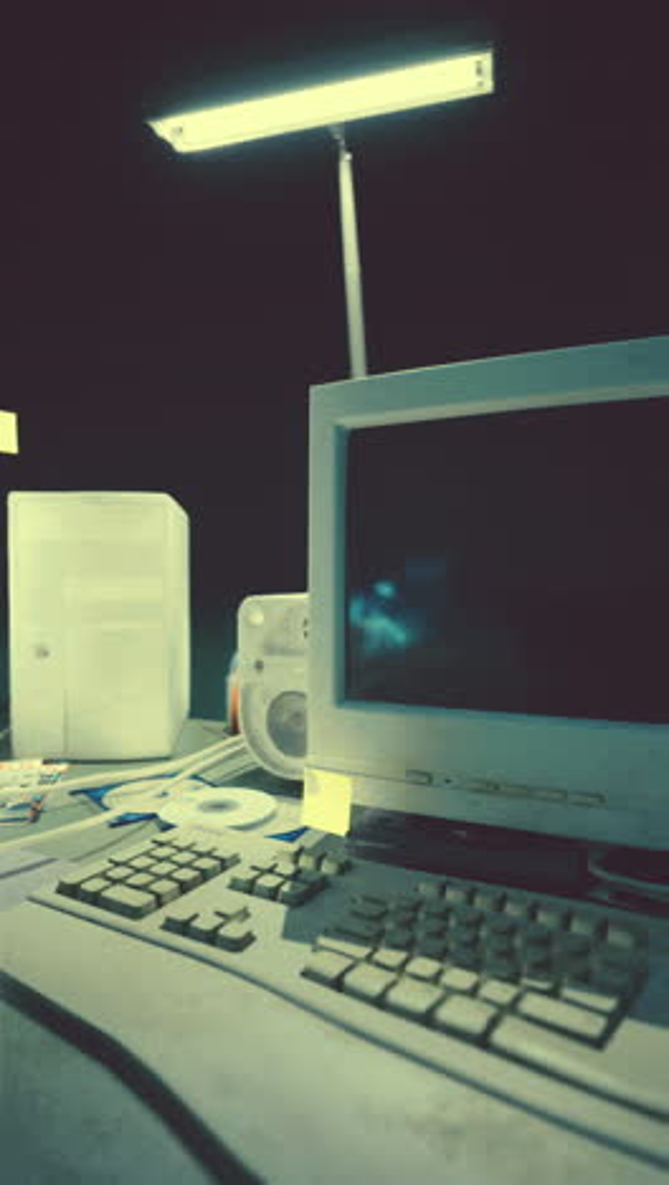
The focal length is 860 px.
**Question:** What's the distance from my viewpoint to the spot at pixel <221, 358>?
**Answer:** 136.8 centimetres

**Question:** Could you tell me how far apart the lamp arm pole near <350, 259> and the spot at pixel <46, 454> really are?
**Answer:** 63.9 centimetres

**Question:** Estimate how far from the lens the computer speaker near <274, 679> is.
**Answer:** 94.9 centimetres

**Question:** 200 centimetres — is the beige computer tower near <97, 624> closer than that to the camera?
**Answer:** Yes

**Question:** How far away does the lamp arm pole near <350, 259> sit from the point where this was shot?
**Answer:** 108.0 centimetres

